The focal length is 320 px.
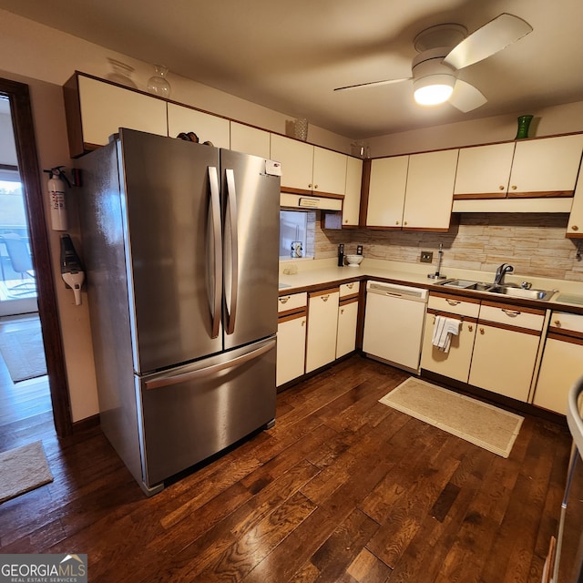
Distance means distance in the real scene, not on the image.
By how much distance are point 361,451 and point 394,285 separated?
5.23 ft

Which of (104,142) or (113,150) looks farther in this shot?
(104,142)

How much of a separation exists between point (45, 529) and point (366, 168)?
12.2 feet

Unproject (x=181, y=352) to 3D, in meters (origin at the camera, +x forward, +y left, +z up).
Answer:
(1.61, 0.56, -0.31)

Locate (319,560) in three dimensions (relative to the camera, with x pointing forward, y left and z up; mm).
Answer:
(1374, -121, -1173)

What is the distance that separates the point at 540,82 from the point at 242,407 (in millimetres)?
2942

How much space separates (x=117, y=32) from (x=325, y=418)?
274 centimetres

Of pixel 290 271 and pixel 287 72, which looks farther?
pixel 290 271

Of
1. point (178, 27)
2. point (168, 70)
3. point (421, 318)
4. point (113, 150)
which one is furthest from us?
point (421, 318)

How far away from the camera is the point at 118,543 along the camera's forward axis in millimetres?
1413

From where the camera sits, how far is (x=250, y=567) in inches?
52.5

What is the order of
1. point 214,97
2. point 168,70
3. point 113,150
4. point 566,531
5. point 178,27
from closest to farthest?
point 566,531
point 113,150
point 178,27
point 168,70
point 214,97

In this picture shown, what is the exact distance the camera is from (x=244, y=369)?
193cm

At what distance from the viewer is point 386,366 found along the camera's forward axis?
3.26m

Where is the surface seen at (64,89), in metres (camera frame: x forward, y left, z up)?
(1.77, 1.28, 1.13)

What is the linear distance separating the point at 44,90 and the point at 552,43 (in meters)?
2.76

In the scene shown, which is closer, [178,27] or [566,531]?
[566,531]

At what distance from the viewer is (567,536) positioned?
1.04 metres

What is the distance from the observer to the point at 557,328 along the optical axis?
89.3 inches

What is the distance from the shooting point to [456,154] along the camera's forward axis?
285 cm

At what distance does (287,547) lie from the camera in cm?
143

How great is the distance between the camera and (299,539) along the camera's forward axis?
4.80ft

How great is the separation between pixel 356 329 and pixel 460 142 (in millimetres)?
2102
